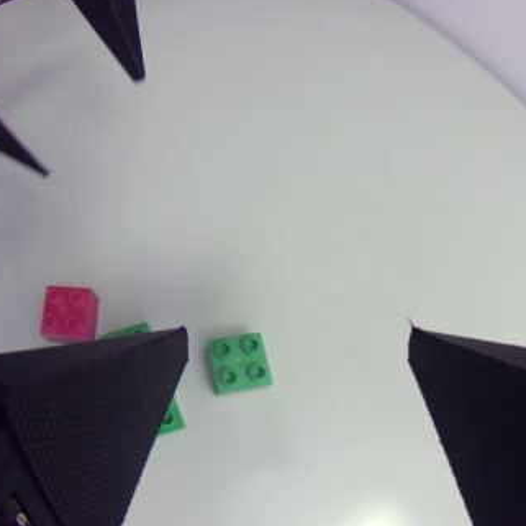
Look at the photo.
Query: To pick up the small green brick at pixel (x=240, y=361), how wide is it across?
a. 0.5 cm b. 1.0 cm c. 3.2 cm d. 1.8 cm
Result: c. 3.2 cm
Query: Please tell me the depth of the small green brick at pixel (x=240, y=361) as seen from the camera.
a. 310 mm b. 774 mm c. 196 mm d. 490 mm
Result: c. 196 mm
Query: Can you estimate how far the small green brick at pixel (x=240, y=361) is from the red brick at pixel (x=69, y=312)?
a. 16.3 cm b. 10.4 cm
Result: b. 10.4 cm
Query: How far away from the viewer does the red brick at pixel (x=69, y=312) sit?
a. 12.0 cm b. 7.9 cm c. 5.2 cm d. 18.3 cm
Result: d. 18.3 cm
